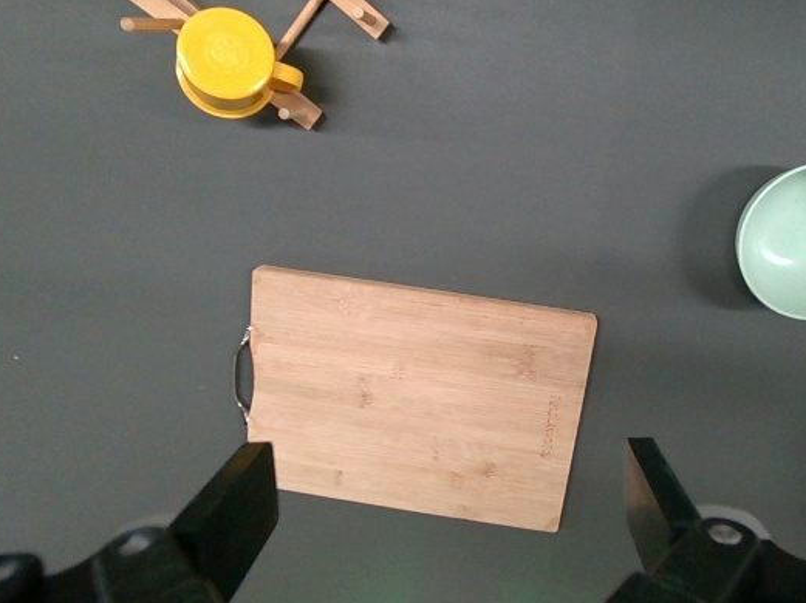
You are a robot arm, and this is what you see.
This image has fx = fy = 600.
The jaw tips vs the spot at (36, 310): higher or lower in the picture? Lower
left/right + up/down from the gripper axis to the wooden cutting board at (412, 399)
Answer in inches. 2.7 inches left and 4.8 inches down
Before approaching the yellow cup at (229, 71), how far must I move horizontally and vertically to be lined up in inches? 7.2 inches left and 6.7 inches up
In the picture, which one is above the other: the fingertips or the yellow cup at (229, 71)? The yellow cup at (229, 71)
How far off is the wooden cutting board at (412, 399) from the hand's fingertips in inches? Approx. 17.4 inches
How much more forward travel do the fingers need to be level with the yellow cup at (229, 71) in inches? Approx. 11.5 inches
